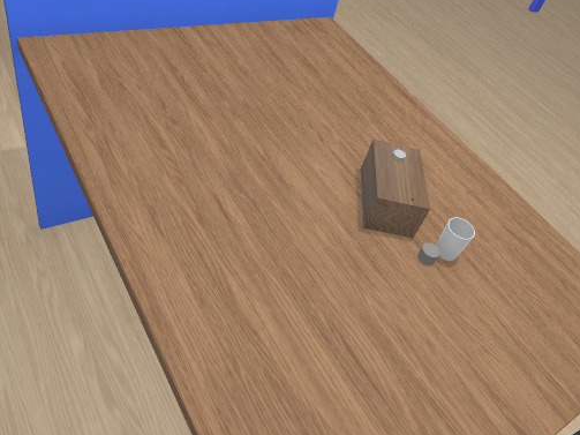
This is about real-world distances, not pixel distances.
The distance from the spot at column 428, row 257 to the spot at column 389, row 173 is 0.164 m.
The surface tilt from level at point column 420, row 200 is 1 deg.
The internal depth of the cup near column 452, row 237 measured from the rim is 0.062 m.
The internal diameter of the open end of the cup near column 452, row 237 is 0.047 m.
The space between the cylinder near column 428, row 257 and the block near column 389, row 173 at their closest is 0.029 m.
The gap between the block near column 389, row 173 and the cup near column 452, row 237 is 0.039 m.
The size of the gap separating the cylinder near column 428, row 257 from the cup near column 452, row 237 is 0.008 m.
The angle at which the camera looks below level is 46 deg.
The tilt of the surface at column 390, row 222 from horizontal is 90 deg.
